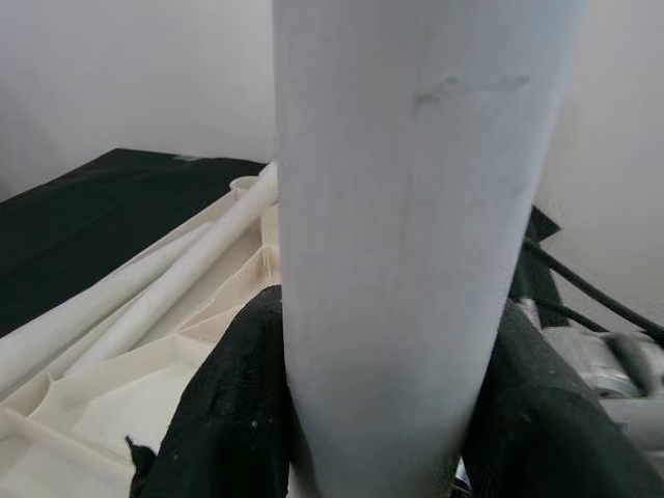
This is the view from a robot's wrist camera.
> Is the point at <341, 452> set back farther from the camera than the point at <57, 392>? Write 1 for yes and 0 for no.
0
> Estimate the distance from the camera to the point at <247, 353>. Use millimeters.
65
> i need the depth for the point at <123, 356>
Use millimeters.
383
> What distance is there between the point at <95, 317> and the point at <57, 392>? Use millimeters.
93
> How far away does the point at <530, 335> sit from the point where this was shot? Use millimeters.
69
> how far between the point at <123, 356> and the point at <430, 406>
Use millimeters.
391
